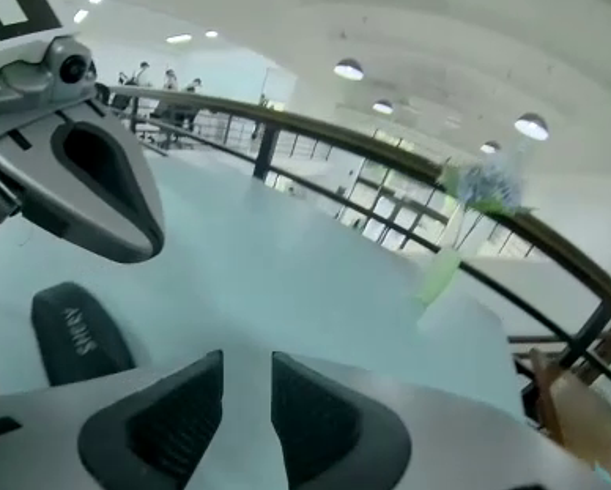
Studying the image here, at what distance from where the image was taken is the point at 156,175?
1.884 ft

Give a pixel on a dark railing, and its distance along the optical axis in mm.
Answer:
[389,163], 728 mm

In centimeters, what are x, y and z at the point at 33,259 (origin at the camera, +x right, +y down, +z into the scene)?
(-35.8, 2.3, 19.0)

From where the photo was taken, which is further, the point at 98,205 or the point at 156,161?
the point at 156,161

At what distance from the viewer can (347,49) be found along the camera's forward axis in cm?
426.7

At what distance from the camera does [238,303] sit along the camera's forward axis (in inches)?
11.88

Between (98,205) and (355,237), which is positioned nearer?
(98,205)

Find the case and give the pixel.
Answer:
[81, 333]

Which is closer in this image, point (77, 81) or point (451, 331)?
point (77, 81)

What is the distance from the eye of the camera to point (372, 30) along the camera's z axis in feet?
11.471

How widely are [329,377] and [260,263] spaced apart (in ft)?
1.072

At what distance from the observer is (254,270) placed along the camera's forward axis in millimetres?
376

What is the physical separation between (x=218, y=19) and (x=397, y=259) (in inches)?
190.96

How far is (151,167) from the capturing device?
0.617 metres

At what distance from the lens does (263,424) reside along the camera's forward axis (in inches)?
7.29

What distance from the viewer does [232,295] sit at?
30.9 centimetres

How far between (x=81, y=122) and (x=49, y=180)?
0.048 m

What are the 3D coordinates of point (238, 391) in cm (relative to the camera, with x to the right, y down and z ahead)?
(-5.9, 14.3, 20.3)

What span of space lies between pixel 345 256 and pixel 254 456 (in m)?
0.430
